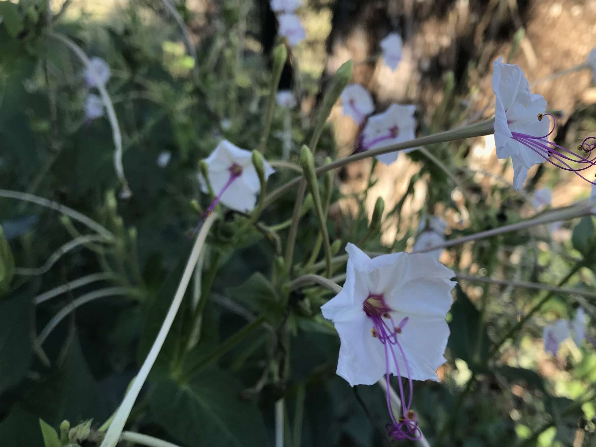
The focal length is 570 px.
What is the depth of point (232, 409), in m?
0.220
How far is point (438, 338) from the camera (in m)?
0.161
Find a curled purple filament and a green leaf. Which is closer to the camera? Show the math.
Curled purple filament: pixel (391, 346), depth: about 16.3 cm
Green leaf: pixel (216, 423), depth: about 21.5 cm
Comparison: 16.3 < 21.5
Closer to the camera: curled purple filament
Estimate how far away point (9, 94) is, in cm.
28.4
